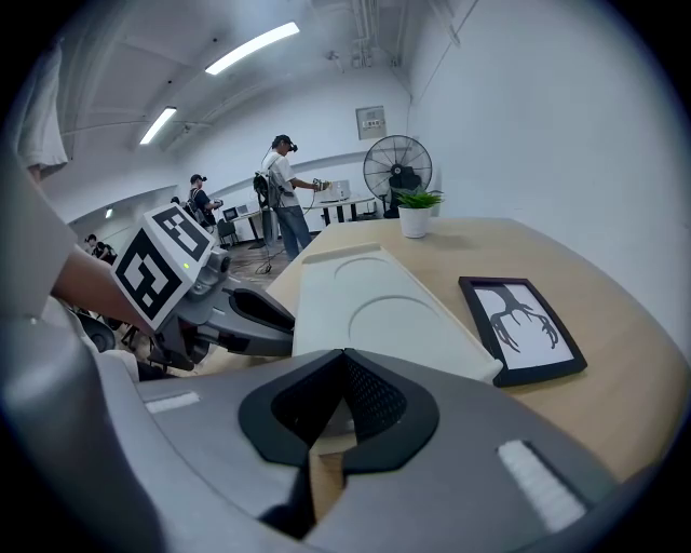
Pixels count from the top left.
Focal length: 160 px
Roughly how far is the surface at 242,138 from the surface at 461,170 in the actual scene? No need to be exact.
3.8 m.
Distance of the surface at 394,247 from the lens? No need to be exact.
0.5 m.
Are the camera and the surface at 231,314 less than 0.25 m apart? Return a boolean.
True
